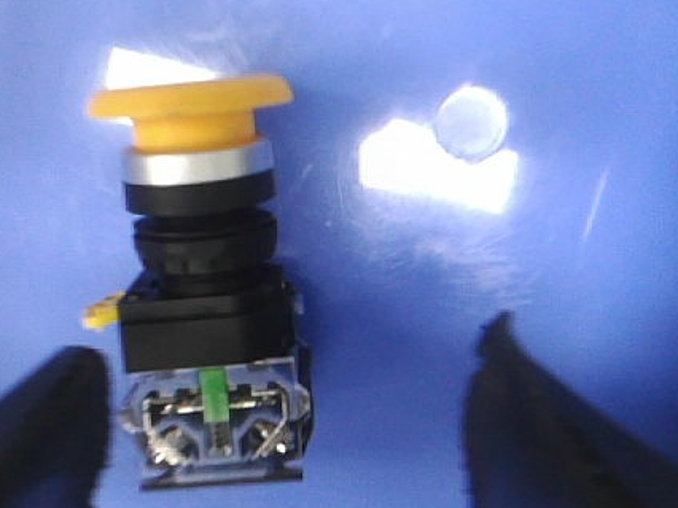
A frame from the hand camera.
- What distance is the button seen at (201, 279) from the camera at in m? Roughly is fine. Return JSON.
- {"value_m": 0.15}
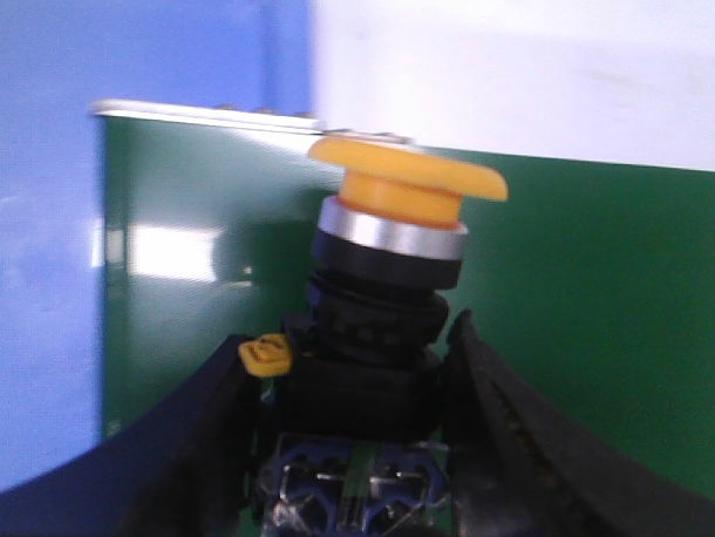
- What distance is the green belt seen at (567, 307) from the camera at in m? Roughly is fine. Return JSON.
- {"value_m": 0.22}
